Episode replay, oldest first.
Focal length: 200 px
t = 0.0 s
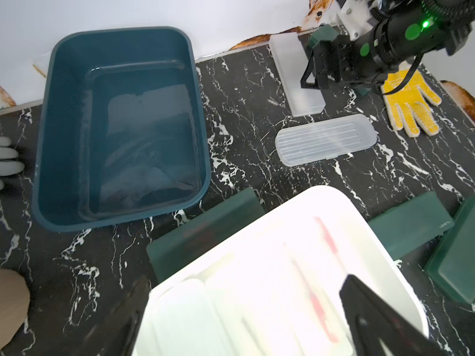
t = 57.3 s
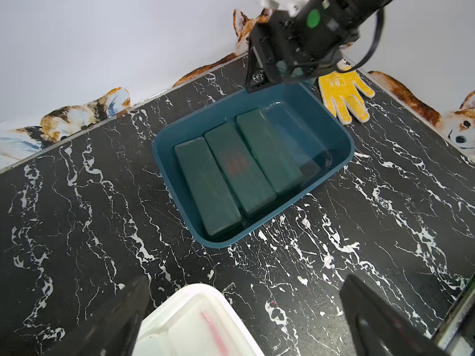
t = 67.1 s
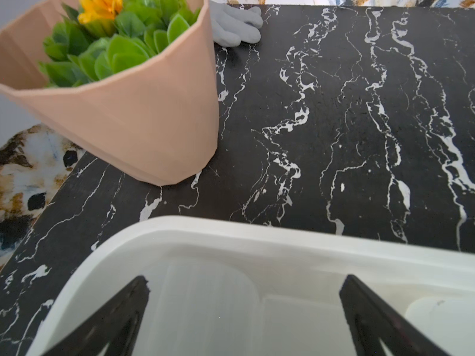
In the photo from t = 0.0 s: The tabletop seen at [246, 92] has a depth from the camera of 454 millimeters.
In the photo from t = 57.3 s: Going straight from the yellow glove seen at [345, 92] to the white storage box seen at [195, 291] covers 558 millimeters.
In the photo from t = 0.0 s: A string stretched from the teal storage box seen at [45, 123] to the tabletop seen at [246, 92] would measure 361 millimeters.
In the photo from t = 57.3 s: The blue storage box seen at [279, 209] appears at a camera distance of 330 millimeters.
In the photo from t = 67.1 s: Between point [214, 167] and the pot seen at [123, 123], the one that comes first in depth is the pot seen at [123, 123].
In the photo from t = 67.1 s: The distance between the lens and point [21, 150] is 251 millimeters.
